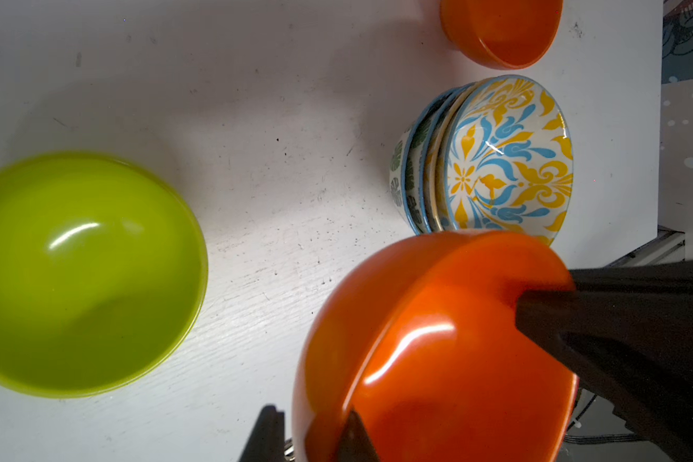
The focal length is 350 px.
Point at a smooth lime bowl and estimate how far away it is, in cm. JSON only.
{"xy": [67, 268], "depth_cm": 20.3}
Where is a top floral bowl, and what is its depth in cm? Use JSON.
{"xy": [505, 160], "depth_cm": 28.0}
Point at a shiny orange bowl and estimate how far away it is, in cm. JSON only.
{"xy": [502, 0], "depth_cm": 30.3}
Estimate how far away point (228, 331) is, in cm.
25.9
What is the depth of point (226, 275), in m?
0.254
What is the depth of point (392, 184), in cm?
26.7
